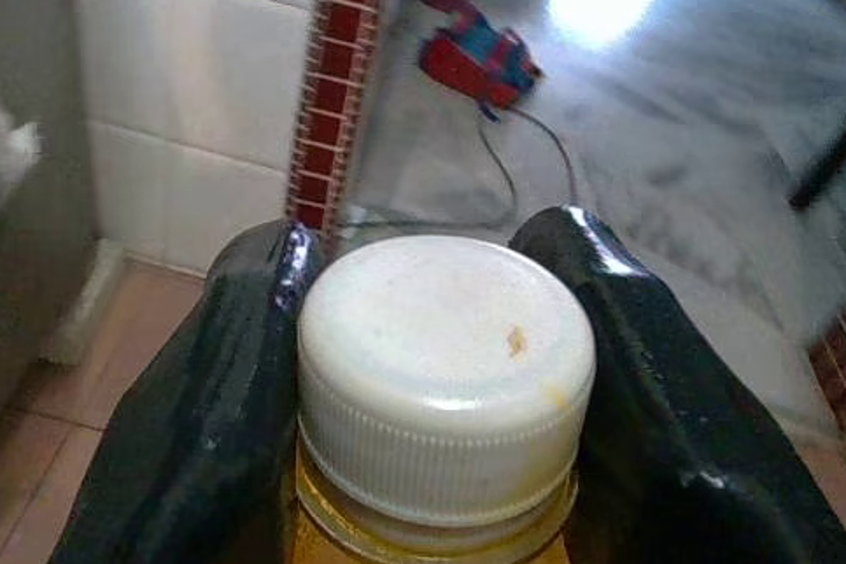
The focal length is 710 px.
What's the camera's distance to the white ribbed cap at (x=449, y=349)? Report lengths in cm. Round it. 6 cm
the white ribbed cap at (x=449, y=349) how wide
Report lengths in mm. 27 mm
